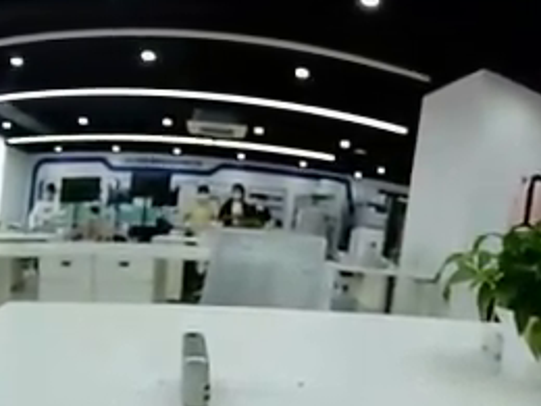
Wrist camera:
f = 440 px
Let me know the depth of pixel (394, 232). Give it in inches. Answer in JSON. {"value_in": 189.0}
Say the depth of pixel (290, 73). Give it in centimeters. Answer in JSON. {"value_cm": 462.6}
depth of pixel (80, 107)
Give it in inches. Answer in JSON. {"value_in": 217.2}
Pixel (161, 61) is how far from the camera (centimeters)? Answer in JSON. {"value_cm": 442.4}
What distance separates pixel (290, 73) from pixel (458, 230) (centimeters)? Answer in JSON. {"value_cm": 255.1}
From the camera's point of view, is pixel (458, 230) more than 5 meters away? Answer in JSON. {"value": false}
